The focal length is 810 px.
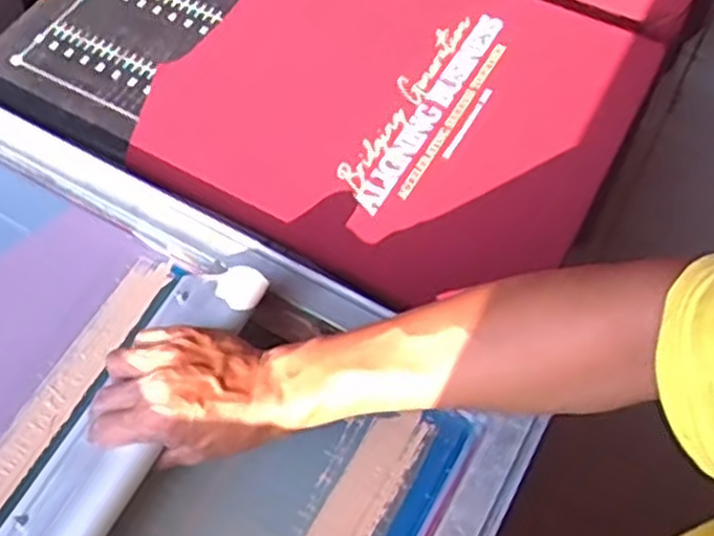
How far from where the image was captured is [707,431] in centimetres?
40.0

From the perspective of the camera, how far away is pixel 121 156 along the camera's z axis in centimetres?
73.6

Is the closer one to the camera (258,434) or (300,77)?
(258,434)

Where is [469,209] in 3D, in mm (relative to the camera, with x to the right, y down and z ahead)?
(97, -52, 739)

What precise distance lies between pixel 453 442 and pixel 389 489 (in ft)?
0.20

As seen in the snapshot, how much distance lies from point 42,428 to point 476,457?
0.32 metres

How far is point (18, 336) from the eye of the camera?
2.058 feet

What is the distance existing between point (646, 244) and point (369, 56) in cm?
122.6

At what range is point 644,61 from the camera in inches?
32.15

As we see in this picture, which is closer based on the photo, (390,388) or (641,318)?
(641,318)

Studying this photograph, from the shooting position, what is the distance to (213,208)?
72.0 centimetres

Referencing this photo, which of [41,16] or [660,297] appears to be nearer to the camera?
[660,297]

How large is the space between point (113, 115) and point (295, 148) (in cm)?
18.0

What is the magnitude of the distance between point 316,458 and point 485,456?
121mm

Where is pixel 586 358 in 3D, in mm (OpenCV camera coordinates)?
(124, 50, 468)

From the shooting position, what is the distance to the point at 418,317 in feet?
1.65

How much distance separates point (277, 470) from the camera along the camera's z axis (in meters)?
0.59

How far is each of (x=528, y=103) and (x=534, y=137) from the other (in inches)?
1.38

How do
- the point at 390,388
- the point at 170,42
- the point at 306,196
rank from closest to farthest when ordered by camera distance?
the point at 390,388 < the point at 306,196 < the point at 170,42

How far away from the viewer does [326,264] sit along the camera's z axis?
716mm

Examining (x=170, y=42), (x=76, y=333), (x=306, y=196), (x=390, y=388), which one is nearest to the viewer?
(x=390, y=388)

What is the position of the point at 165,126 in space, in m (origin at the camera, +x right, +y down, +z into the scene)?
(-0.181, -0.134, 0.749)

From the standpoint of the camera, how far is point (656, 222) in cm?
184.2
